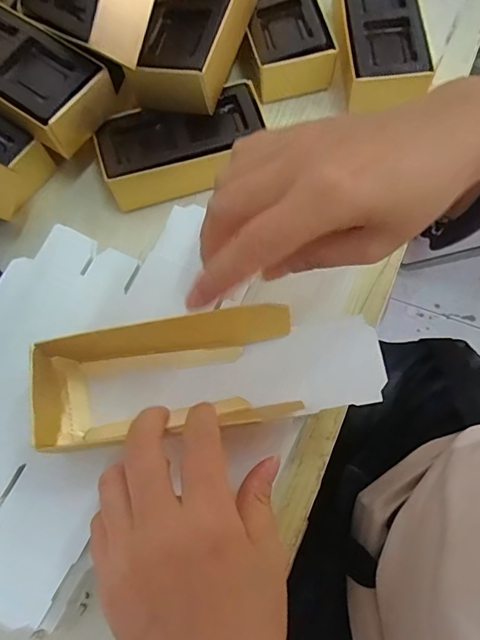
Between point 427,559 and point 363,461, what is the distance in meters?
0.148

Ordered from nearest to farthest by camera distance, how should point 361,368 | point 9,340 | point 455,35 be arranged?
1. point 361,368
2. point 9,340
3. point 455,35

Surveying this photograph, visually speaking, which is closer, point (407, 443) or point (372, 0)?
point (372, 0)

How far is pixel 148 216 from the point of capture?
1.108 ft

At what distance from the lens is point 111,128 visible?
1.113 ft

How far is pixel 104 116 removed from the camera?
341 mm

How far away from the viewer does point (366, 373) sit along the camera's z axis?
0.796 feet

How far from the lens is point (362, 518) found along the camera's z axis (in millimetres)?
361

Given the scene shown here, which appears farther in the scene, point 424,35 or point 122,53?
point 424,35

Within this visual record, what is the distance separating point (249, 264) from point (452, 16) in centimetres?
34.8

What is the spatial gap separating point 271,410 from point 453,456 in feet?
0.597

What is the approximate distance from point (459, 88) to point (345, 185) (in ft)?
0.238

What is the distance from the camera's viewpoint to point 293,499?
0.256m

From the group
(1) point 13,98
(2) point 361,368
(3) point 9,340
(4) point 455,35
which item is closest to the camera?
(2) point 361,368

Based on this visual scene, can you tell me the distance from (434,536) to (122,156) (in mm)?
333

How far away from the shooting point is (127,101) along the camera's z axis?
1.106 ft

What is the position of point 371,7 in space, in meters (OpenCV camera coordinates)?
(0.099, -0.225, 0.366)

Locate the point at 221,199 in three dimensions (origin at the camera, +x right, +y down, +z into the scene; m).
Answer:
(-0.007, -0.049, 0.202)

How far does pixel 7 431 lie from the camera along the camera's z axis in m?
0.254

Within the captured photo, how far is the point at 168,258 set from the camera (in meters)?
0.289

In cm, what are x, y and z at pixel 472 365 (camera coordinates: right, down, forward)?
(25.1, 5.3, 46.9)

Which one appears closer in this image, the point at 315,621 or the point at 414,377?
the point at 315,621

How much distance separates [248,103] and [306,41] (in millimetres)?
67
